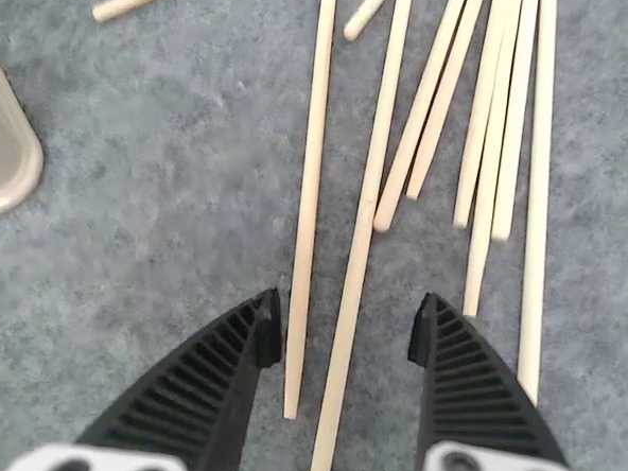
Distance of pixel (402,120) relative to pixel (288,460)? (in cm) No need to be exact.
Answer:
12
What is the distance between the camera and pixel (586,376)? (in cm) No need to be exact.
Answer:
15
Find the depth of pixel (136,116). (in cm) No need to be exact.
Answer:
18
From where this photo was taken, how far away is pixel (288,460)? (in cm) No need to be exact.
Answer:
15
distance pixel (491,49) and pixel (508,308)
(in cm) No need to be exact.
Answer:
9
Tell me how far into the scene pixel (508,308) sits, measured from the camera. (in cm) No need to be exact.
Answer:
15
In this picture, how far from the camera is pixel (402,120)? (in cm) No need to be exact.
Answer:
17
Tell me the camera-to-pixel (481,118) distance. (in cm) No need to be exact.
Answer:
17
